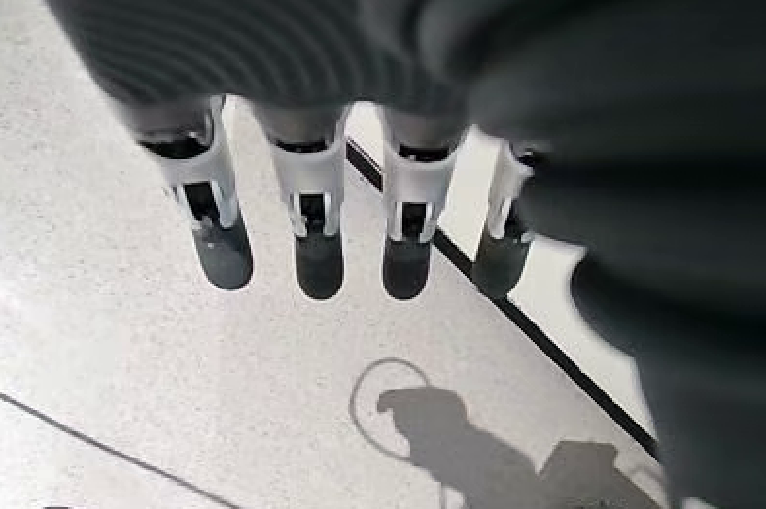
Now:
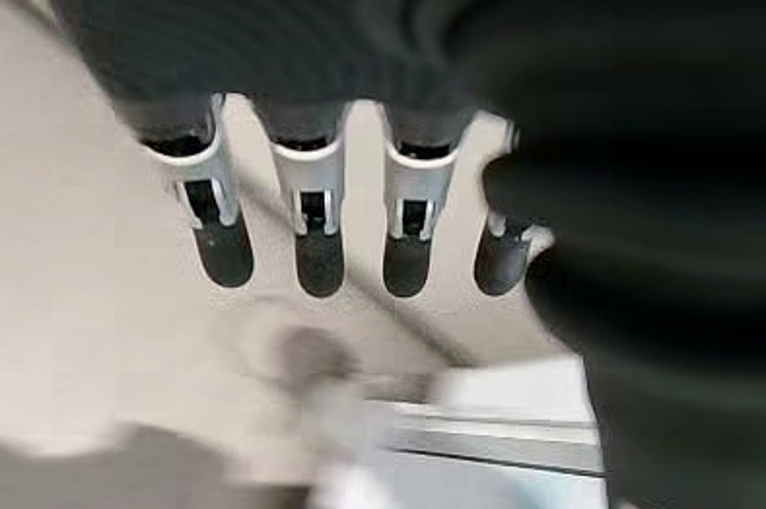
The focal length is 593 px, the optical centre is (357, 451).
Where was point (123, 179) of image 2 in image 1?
[404, 322]
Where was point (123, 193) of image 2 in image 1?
[402, 333]
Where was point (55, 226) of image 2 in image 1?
[346, 361]
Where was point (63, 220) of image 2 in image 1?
[352, 357]
